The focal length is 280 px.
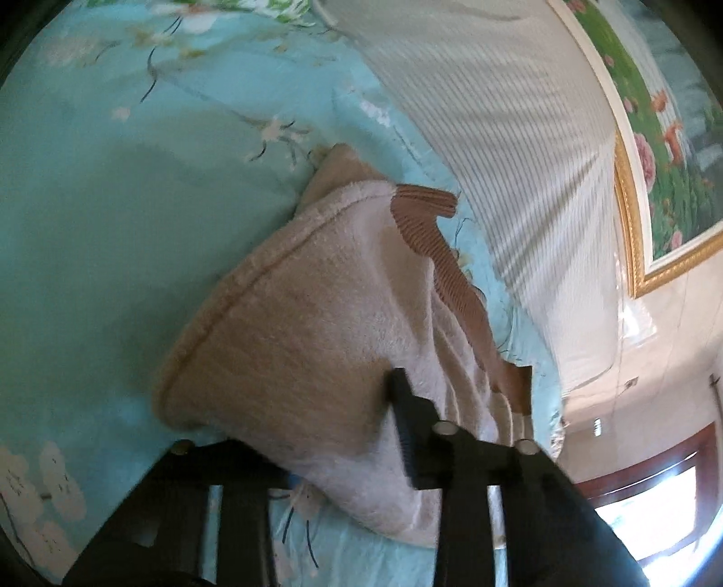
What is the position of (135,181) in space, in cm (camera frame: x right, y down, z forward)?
(-9.7, -5.3, 8.5)

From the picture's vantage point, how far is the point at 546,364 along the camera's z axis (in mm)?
629

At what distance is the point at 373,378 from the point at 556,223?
0.505 m

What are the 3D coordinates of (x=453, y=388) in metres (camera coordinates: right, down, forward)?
(0.075, 0.066, 0.200)

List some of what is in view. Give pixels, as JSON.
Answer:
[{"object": "gold-framed painting", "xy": [668, 135]}]

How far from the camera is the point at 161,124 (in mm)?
95

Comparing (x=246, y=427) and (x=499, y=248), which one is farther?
(x=499, y=248)

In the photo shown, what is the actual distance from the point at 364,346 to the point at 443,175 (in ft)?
1.099

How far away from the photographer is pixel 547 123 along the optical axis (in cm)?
28.9

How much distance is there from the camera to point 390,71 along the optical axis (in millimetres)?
321

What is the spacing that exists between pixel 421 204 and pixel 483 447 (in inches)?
8.07

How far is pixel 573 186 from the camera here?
0.344 meters

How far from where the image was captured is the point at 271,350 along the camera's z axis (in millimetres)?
89

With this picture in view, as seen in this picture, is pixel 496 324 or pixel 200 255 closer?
pixel 200 255

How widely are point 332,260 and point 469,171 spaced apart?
0.385 metres

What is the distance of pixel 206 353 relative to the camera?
76 millimetres

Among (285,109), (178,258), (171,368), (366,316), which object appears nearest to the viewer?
(171,368)

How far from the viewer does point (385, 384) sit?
4.84 inches
